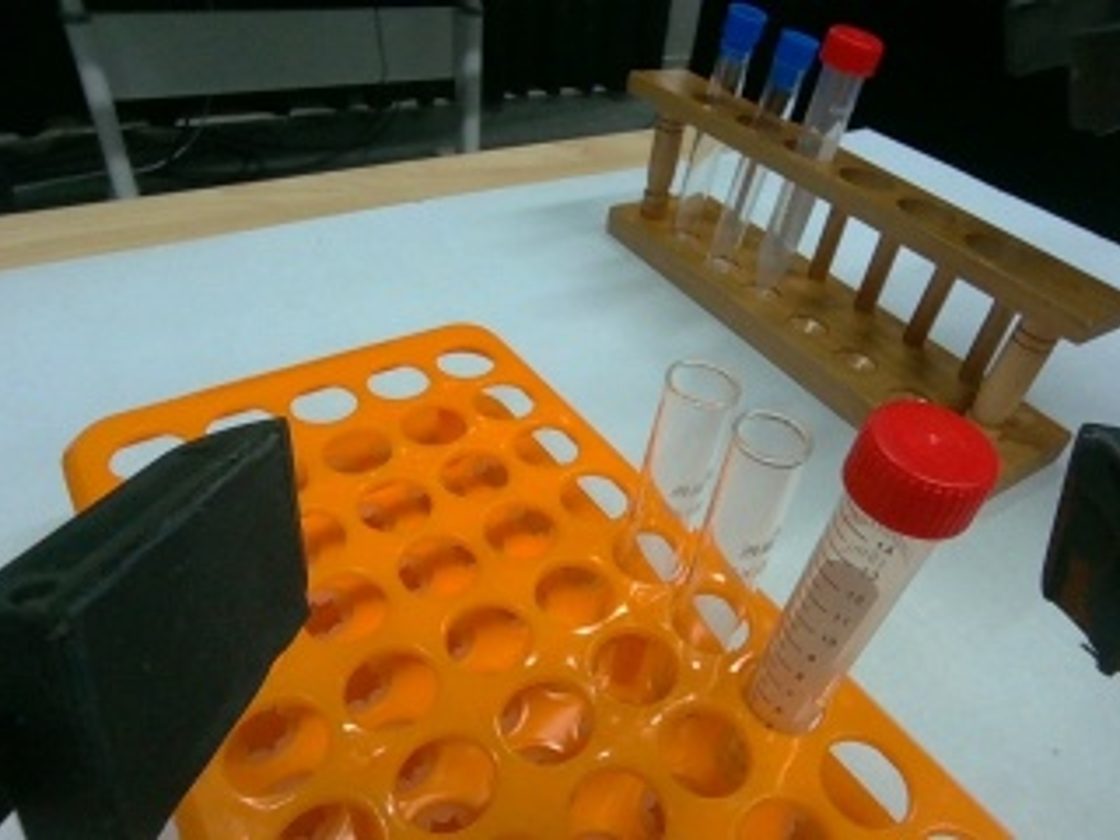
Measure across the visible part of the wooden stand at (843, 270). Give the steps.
True size ≈ 8.8 cm
Opposite edges: (792, 371), (893, 175)
Size in the image = √((893 − 792)² + (371 − 175)²) = 220 px
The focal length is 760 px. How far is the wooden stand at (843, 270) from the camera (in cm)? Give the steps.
Depth = focal length × true size ÷ size in the image = 760 × 8.8 ÷ 220 = 30.4 cm
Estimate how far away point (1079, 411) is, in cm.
34.7
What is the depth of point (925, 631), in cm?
24.0
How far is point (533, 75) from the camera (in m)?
2.382
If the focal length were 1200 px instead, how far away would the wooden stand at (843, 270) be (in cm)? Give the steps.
Depth = focal length × true size ÷ size in the image = 1200 × 8.8 ÷ 220 = 48.0 cm
